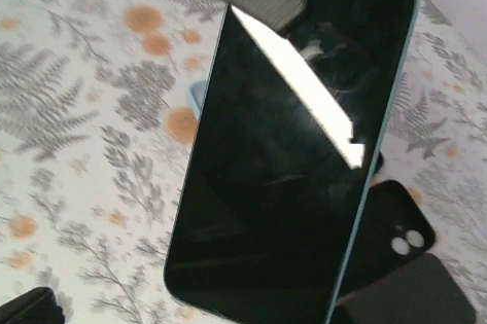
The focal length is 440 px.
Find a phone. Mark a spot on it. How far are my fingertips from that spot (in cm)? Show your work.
Where the fingertips would meet: pixel (285, 314), depth ~ 9.5 cm
Phone: pixel (301, 86), depth ~ 16.5 cm
Ahead = object depth - fingertip depth = 16.5 - 9.5 = 7.0 cm
Right of the fingertips ~ 0.7 cm
Down from the fingertips ~ -6.0 cm
Total distance = sqrt(ahead**2 + right**2 + down**2) = sqrt(7.0**2 + 0.7**2 + (-6.0)**2) = 9.2 cm
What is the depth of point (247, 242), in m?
0.172
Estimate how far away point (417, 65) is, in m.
0.533
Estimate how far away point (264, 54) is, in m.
0.168
